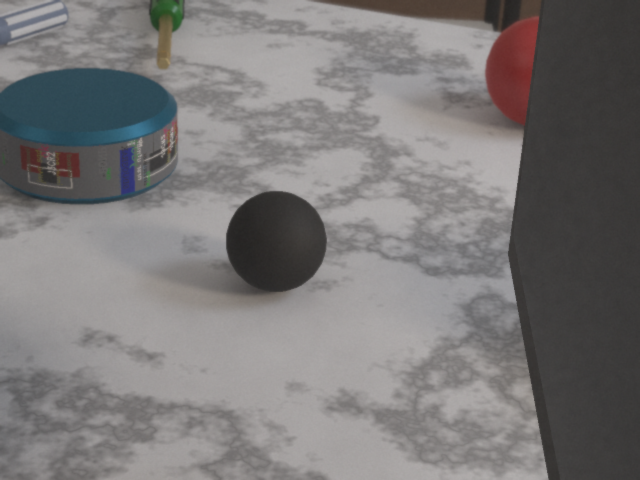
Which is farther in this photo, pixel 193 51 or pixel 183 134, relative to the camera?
pixel 193 51

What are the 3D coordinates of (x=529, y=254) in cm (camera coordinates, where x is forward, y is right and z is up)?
(33.1, 5.5, -0.4)

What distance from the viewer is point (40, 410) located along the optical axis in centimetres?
43.1

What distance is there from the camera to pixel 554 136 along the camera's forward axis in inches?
11.92

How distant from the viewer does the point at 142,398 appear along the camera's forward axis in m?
0.439

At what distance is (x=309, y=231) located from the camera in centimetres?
48.7

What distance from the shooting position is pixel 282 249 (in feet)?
1.581

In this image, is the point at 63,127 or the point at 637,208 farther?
the point at 63,127

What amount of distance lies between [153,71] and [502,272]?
0.270m

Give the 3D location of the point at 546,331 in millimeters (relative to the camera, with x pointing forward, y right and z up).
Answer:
(298, 53, -21)

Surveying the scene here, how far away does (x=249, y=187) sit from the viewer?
23.13 inches

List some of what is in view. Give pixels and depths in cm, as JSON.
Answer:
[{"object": "can", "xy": [87, 135], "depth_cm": 54.8}]

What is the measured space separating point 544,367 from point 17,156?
0.326 metres

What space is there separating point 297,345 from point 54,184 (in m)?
0.150

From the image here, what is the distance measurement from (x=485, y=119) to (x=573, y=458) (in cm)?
43.0

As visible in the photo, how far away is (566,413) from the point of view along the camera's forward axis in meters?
0.266

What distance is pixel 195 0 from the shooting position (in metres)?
0.824

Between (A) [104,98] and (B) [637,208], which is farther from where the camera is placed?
(A) [104,98]
